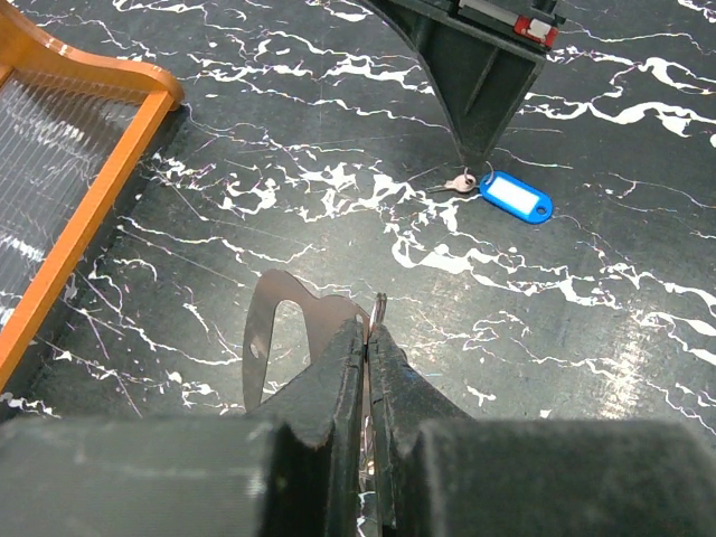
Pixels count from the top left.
What is the depth value of pixel column 685, row 95?
318 millimeters.

What is the depth value of pixel column 68, row 102?
416 millimeters.

What is the depth value of pixel column 74, row 387?
312 millimeters.

What is the depth value of pixel column 672, row 195?
291 millimeters.

What is the depth value of pixel column 700, row 204?
285 millimeters.

What is the depth value of pixel column 91, row 132?
397 millimeters.

